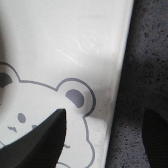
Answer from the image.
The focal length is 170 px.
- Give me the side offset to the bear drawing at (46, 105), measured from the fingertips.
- For the bear drawing at (46, 105): 5.2 centimetres left.
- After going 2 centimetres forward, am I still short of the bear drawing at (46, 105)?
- Yes
